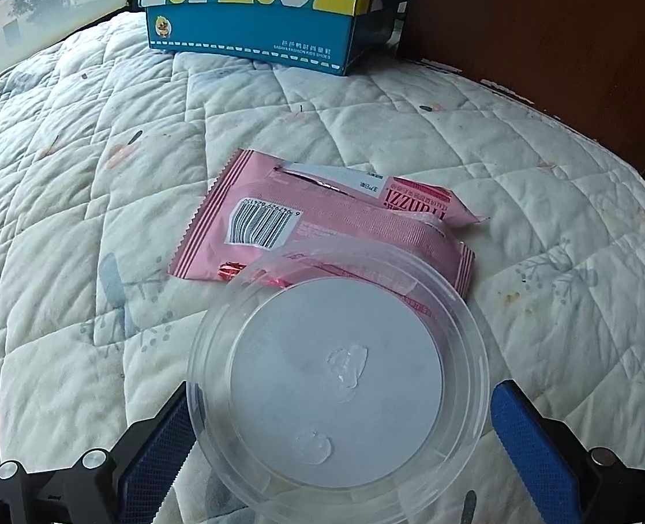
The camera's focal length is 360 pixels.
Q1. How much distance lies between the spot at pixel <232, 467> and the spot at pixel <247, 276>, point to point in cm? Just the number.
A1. 7.1

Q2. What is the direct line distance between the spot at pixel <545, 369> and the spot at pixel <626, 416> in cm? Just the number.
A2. 6.0

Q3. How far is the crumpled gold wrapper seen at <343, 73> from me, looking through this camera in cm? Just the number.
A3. Not found.

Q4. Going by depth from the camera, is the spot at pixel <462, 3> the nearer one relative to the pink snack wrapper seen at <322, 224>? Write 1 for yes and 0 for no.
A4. 0

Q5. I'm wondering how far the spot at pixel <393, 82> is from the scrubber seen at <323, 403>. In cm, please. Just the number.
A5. Not in frame.

